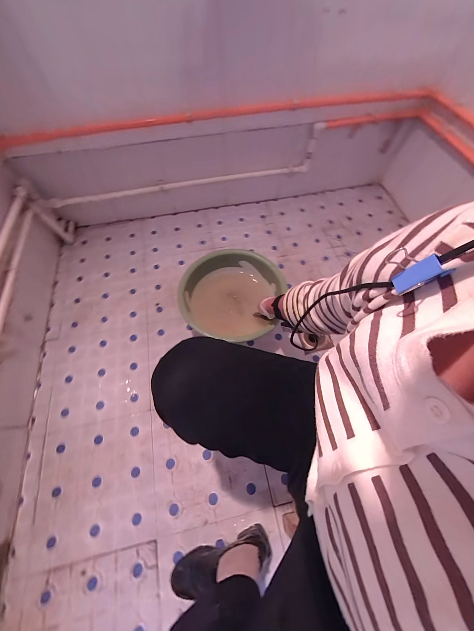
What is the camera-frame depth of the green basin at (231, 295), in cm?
80.0
